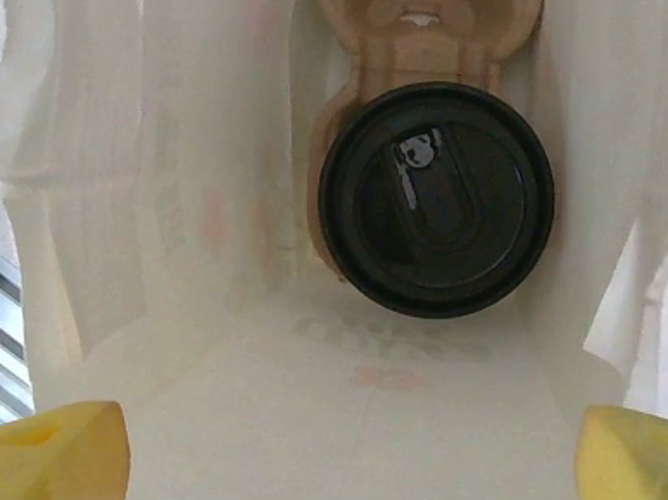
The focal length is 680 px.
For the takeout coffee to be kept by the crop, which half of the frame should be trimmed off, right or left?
Left
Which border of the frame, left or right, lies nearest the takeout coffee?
Right
